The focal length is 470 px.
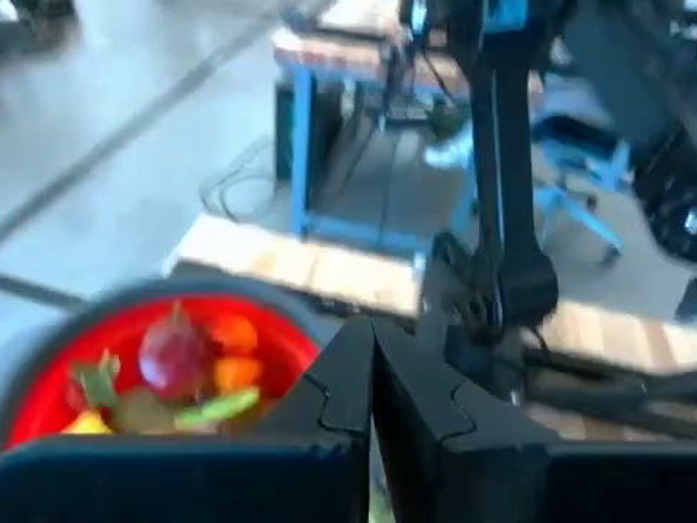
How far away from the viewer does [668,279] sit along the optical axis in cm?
205.9

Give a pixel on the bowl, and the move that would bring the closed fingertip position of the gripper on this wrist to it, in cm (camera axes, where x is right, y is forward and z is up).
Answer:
(45,381), offset (-18.0, 15.1, -4.9)

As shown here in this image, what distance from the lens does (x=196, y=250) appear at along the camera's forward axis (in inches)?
25.62

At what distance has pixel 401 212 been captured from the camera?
6.672 ft

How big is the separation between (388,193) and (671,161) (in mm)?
1861

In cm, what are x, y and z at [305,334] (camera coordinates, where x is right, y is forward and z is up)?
(-2.9, 30.9, -4.8)

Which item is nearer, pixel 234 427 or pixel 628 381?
pixel 234 427

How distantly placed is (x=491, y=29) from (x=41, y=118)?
9.363ft

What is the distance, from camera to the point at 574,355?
1.882 feet

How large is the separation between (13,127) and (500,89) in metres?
2.820

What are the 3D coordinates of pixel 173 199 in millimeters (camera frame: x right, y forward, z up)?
(-794, 2093, 279)

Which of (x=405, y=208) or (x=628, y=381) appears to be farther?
(x=405, y=208)

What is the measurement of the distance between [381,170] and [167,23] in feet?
8.977

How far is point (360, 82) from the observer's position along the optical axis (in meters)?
1.348

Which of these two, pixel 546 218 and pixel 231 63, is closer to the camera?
pixel 546 218

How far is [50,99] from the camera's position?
266.9 centimetres

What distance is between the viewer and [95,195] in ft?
6.728

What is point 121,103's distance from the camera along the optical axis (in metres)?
2.714
